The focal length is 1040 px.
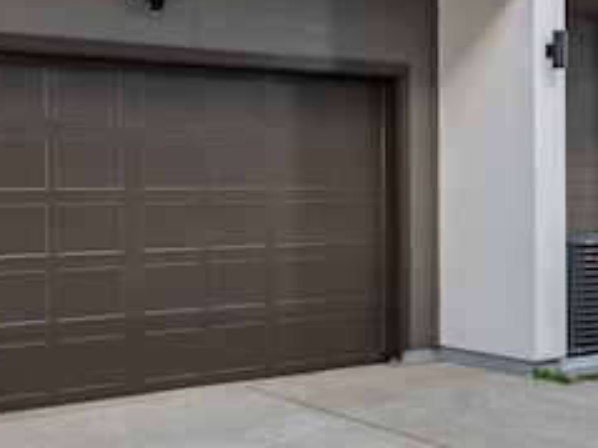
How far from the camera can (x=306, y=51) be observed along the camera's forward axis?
7439 millimetres

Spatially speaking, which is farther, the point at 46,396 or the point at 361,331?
the point at 361,331

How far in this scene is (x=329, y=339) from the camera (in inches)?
307

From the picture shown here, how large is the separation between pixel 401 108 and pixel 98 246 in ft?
8.96

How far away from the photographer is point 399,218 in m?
8.04

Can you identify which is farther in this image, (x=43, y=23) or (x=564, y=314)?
(x=564, y=314)

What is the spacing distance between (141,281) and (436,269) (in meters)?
2.54

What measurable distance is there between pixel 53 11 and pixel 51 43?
0.20 m

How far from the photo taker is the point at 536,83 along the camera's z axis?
750 centimetres

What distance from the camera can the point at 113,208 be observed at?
6648mm

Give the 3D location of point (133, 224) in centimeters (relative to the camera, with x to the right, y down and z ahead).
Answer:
(-108, 0, 674)

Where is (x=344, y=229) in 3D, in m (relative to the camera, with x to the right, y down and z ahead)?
(0.34, 0.03, 7.86)

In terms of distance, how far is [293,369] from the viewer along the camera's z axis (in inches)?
299

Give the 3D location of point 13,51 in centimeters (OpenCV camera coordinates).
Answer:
(-172, -104, 613)

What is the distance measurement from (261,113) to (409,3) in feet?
5.19

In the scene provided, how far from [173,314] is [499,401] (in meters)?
2.20

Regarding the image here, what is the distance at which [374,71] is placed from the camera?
25.7 ft

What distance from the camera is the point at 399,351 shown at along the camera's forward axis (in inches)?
318

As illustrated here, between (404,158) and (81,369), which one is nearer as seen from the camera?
(81,369)

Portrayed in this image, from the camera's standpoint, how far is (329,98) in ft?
25.5

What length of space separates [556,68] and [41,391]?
168 inches
